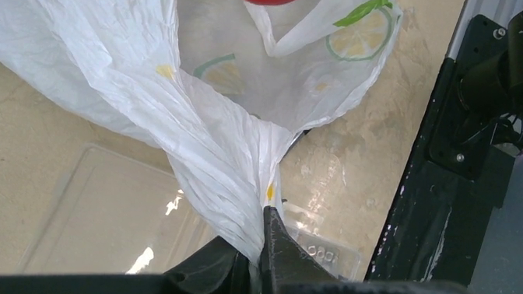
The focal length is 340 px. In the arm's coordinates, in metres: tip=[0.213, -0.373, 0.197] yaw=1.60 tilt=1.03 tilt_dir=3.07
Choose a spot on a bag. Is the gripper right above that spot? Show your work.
Bag: at (131, 41)
Going straight down, the gripper lands at: (234, 214)
Gap right in the image ≈ -0.059 m
Gap up in the image ≈ 0.074 m
Image right, in the arm's axes = (cos(yaw), sin(yaw)) = (cos(1.60), sin(1.60)) = (-0.029, 1.000)
Image up, in the arm's axes = (-sin(yaw), cos(yaw)) = (-1.000, -0.029)
Move = gap right · image right + gap up · image up = -0.059 · (-0.029, 1.000) + 0.074 · (-1.000, -0.029) = (-0.072, -0.061) m
New position = tip + move = (0.213, -0.373) + (-0.072, -0.061) = (0.141, -0.434) m
Length of the move = √((-0.072)² + (-0.061)²) = 0.094 m
Lined up (within 0.02 m)? 0.094 ≥ 0.02, so no
